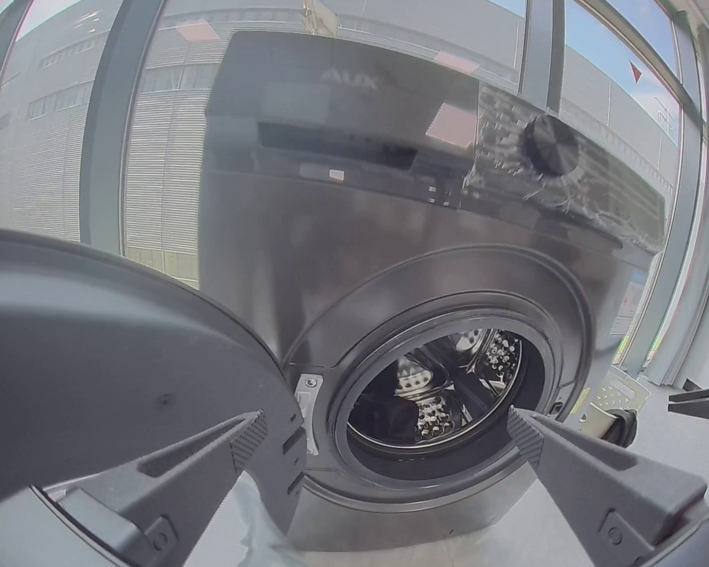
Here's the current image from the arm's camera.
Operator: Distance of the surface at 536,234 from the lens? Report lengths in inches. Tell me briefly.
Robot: From where the picture was taken, the surface at 536,234 is about 8.3 inches away.
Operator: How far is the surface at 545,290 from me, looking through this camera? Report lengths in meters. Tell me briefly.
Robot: The distance from the camera to the surface at 545,290 is 0.243 meters.
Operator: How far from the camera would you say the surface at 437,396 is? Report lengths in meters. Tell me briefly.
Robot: The distance from the camera to the surface at 437,396 is 0.636 meters.
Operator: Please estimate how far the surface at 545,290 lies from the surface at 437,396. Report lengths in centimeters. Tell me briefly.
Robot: The distance from the surface at 545,290 to the surface at 437,396 is 49.3 centimeters.
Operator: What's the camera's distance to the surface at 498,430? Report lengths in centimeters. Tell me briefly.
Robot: The depth of the surface at 498,430 is 36.3 centimeters.
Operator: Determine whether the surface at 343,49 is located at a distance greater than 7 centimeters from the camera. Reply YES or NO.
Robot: YES
